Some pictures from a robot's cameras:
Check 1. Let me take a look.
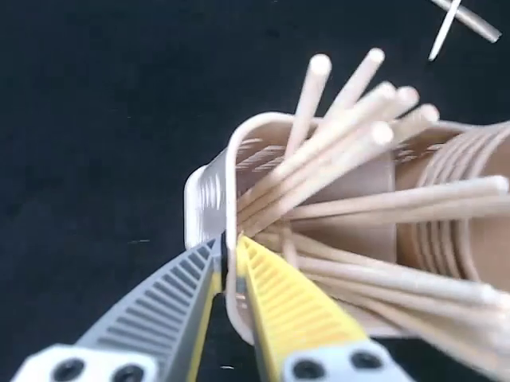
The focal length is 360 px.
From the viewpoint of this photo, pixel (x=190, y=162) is 11.6in away.
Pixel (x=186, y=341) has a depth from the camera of 3.4in.
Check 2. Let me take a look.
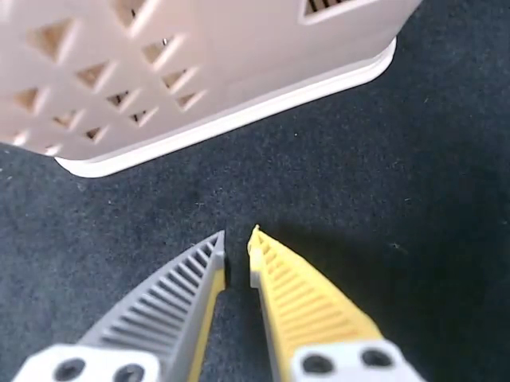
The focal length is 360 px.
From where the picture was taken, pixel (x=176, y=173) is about 5.7in away.
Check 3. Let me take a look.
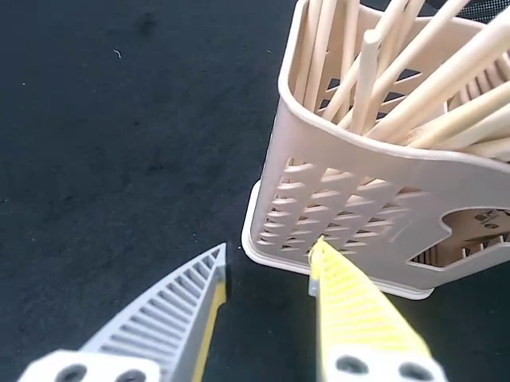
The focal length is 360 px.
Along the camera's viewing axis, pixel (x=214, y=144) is 11.2in out.
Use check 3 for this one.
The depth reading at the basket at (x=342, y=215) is 6.7in.
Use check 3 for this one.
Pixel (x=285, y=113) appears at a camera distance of 4.9in.
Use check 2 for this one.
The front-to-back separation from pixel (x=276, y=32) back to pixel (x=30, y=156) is 2.0in.
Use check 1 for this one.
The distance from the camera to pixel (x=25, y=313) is 11.1in.
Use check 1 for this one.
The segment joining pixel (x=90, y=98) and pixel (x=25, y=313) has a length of 6.9in.
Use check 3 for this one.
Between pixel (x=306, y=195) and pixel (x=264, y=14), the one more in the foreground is pixel (x=306, y=195).
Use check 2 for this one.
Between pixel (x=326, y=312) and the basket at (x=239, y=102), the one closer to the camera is pixel (x=326, y=312).
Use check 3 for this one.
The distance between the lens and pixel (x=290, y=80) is 5.3in.
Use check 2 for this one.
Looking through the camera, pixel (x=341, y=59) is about 5.2in away.
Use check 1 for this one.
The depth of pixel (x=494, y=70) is 12.6in.
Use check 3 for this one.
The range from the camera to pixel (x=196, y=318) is 3.6in.
